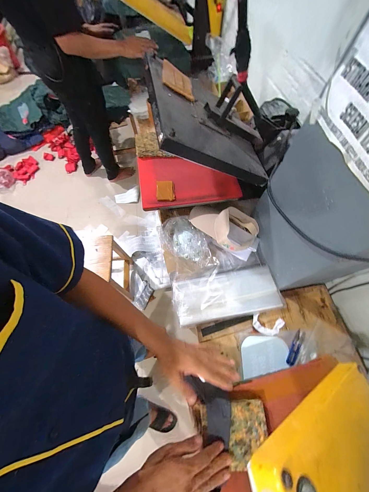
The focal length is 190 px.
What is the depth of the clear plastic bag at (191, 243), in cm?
74.4
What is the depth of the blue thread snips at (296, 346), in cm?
61.2
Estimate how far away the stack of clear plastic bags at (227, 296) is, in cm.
65.8
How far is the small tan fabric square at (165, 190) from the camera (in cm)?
73.0
